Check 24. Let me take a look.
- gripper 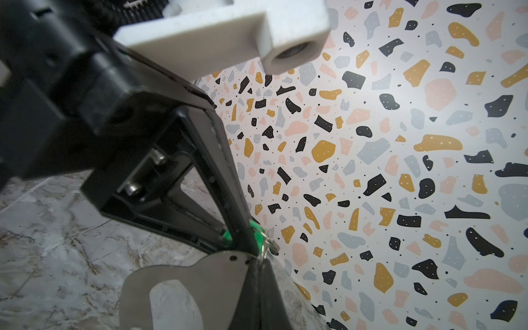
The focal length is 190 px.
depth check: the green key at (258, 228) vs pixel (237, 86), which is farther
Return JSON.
{"answer": "pixel (237, 86)"}
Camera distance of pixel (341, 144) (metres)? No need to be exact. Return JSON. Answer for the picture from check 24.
{"answer_m": 0.50}
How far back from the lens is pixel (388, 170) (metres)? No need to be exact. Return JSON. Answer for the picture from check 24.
{"answer_m": 0.45}
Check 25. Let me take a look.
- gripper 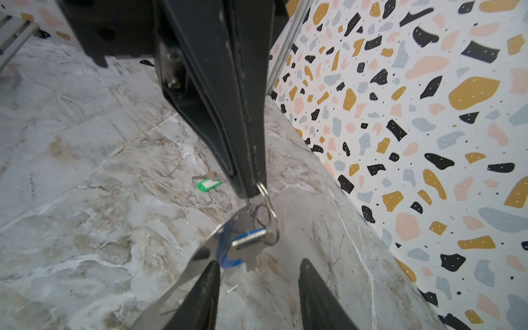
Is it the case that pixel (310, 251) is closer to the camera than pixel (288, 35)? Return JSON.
{"answer": true}
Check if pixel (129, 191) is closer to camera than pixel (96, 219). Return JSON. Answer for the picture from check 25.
{"answer": false}
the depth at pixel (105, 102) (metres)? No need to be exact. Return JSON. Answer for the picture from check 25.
{"answer_m": 0.39}
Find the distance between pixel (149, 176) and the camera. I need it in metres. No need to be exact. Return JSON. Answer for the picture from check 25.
{"answer_m": 0.31}
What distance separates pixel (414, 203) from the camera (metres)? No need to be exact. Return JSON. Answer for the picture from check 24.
{"answer_m": 0.42}
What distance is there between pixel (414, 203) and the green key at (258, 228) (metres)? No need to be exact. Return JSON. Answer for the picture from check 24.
{"answer_m": 0.48}
